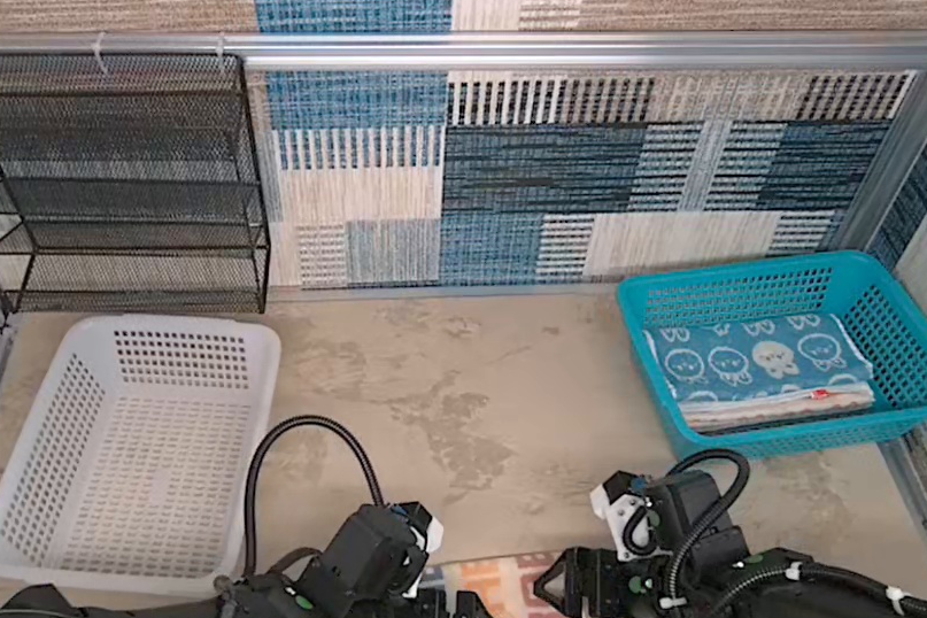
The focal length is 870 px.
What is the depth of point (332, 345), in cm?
116.5
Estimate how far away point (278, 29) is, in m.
0.96
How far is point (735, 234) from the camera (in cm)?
120.6
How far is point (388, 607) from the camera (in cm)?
76.8
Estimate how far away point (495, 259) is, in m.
1.24
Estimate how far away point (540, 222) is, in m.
1.18
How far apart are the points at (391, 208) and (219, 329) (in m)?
0.29
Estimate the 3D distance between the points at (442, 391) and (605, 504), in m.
0.31
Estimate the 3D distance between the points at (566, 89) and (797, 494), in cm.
54.9
